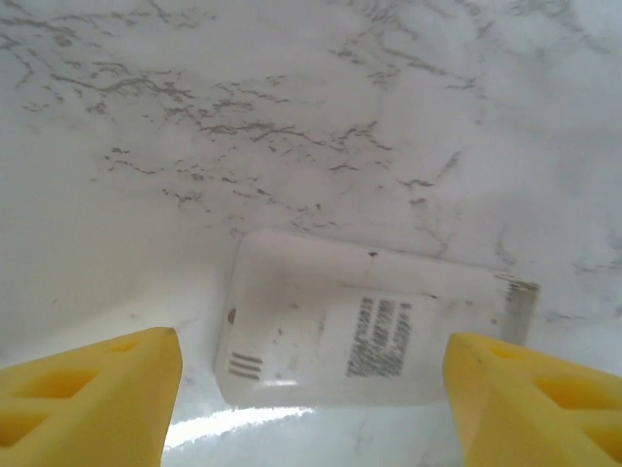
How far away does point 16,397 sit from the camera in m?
0.06

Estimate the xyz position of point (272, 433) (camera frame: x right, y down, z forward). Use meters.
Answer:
(-0.013, 0.069, 0.130)

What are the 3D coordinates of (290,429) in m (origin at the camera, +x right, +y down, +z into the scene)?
(-0.007, 0.069, 0.132)

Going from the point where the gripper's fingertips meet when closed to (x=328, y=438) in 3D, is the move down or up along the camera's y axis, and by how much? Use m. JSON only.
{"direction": "down", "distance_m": 0.046}

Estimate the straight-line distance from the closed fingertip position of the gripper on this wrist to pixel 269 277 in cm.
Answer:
2.5

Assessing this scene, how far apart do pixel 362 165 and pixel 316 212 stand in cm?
2.3

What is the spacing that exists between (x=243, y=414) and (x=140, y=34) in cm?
11.7

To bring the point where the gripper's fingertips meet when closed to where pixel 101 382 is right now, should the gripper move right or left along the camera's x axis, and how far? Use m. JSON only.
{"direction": "left", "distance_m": 0.037}

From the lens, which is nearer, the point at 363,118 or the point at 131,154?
the point at 131,154

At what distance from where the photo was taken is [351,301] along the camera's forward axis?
11.6 cm

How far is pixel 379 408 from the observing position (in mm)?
147

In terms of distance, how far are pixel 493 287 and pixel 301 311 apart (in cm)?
7.8

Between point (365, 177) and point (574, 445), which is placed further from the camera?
point (365, 177)

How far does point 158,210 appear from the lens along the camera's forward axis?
107 millimetres

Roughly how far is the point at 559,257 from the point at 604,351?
72 mm

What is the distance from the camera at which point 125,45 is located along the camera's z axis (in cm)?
9.8

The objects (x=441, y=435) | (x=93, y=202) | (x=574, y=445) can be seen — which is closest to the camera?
(x=574, y=445)

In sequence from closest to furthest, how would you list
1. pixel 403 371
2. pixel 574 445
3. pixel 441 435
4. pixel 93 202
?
1. pixel 574 445
2. pixel 93 202
3. pixel 403 371
4. pixel 441 435

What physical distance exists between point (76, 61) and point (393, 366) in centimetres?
12.6

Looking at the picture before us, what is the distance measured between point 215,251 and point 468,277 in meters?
0.09

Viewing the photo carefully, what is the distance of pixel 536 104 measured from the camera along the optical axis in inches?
6.34

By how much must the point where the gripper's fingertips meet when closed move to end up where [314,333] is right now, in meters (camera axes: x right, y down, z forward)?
(0.000, 0.000, 0.016)

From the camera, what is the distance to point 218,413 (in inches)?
4.77

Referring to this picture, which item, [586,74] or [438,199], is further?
[586,74]

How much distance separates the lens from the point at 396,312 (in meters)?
0.12

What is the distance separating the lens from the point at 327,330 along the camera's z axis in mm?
113

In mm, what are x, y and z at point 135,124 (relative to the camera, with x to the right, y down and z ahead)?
(-47, -29, 102)
